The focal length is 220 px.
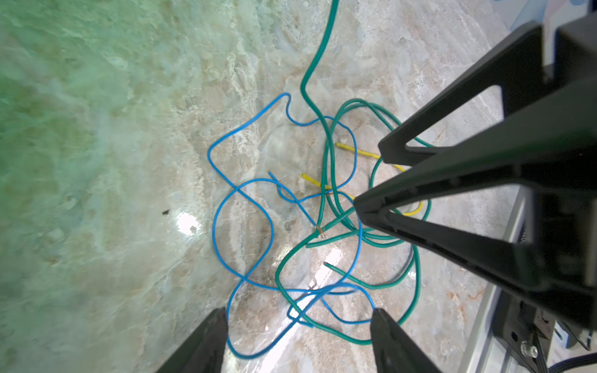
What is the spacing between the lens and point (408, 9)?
0.809 ft

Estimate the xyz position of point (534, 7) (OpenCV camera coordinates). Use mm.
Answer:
(339, -241, 321)

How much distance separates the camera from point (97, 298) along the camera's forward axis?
4.71 inches

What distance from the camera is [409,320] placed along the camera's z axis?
7.15 inches

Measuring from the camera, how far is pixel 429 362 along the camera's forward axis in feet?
0.207

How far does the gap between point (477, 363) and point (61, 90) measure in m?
0.369

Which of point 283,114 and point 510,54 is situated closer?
point 510,54

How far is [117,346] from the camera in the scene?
119 millimetres

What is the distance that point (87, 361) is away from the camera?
0.374 feet

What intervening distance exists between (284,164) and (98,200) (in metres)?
0.113

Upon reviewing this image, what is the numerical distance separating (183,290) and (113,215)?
0.057 meters

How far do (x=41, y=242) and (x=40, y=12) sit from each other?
125mm

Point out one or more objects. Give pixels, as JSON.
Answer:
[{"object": "yellow cable", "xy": [353, 149]}]

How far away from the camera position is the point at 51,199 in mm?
120

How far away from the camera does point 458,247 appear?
88 mm

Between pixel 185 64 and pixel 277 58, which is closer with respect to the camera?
pixel 185 64

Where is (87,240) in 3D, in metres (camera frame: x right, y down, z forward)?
(-0.116, 0.028, 0.122)
